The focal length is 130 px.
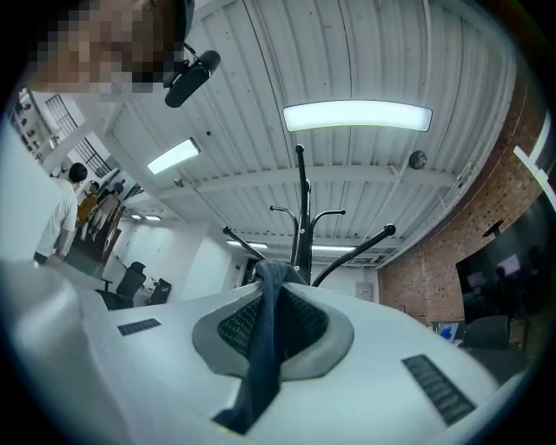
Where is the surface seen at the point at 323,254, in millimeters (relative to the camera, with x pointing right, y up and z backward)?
(1352, -1032, -3769)

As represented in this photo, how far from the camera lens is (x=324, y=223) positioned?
2714mm

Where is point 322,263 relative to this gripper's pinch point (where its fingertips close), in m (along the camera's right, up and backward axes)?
(1.460, -1.393, -3.985)

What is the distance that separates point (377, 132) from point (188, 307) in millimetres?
1795

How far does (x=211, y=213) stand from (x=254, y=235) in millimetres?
1334

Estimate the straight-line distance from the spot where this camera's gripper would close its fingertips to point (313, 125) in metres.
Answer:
1.15

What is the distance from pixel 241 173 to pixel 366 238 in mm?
3115

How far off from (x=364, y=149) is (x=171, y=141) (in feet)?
8.95

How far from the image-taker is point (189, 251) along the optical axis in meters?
3.08

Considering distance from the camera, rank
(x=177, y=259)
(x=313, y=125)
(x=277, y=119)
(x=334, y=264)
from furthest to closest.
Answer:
(x=177, y=259) → (x=277, y=119) → (x=313, y=125) → (x=334, y=264)

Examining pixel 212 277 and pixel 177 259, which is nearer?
pixel 177 259

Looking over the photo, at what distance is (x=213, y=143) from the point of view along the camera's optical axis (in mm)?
1555

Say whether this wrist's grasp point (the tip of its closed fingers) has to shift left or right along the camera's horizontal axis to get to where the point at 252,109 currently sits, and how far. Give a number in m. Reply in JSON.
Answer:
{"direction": "left", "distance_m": 0.273}

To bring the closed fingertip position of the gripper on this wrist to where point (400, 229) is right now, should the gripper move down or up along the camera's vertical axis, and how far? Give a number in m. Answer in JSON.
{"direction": "down", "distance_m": 0.148}

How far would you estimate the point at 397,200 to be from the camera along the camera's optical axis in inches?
67.95

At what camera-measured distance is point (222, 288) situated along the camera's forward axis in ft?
12.39

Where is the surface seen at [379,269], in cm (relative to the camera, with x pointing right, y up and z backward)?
(316.9, -157.6, -340.6)

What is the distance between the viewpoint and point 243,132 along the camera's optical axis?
4.552 ft

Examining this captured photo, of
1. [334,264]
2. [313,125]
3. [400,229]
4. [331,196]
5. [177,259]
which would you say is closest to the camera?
[334,264]

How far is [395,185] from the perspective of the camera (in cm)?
128.1

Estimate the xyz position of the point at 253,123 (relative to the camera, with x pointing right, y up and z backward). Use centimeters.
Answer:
(-28.8, 109.2, -128.5)

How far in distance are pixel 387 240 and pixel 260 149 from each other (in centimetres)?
341.1

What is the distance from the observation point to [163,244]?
347.6cm

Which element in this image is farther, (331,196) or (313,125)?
(331,196)

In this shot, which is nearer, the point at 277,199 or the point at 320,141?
the point at 320,141

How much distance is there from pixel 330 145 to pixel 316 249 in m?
2.12

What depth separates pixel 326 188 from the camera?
190.5 cm
